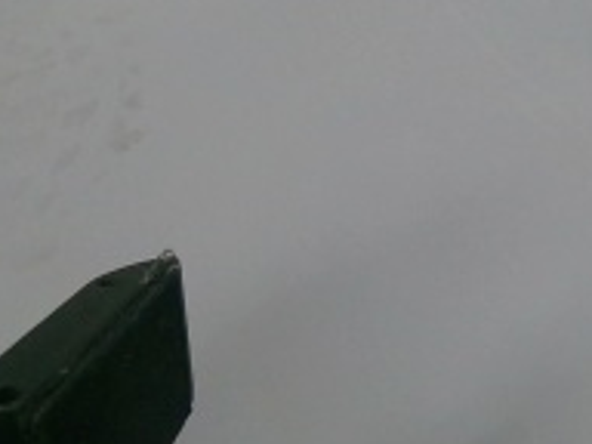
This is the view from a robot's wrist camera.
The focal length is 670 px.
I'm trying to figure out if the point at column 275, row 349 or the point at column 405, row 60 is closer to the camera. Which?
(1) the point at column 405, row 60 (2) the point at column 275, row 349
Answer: 2
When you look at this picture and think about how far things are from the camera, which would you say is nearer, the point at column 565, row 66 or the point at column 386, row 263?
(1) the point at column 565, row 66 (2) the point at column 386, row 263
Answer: 2
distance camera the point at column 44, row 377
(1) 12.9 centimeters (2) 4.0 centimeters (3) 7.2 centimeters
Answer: 3
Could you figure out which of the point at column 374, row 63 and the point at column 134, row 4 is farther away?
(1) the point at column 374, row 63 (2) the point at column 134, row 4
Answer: 2
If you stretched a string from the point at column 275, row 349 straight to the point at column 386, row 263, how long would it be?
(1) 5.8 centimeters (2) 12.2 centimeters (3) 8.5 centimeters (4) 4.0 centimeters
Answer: 4
